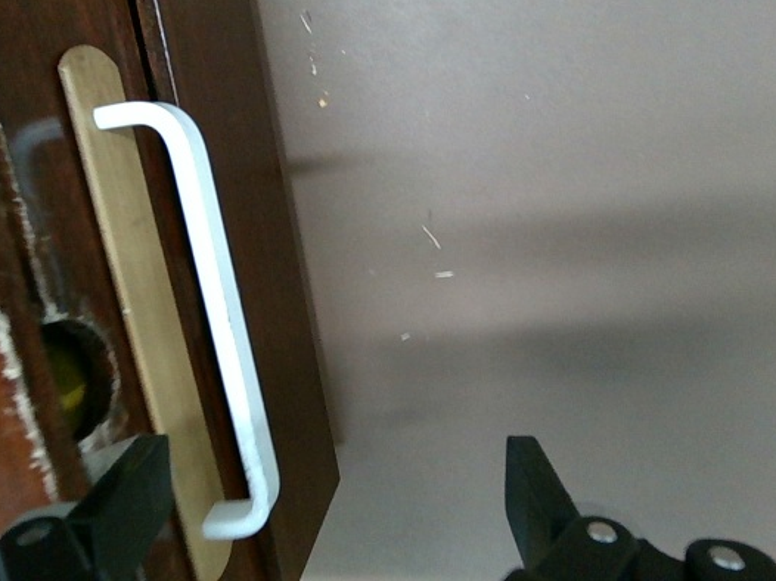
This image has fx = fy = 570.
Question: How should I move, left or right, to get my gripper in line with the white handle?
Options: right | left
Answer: left

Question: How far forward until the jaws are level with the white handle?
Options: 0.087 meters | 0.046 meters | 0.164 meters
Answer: 0.046 meters

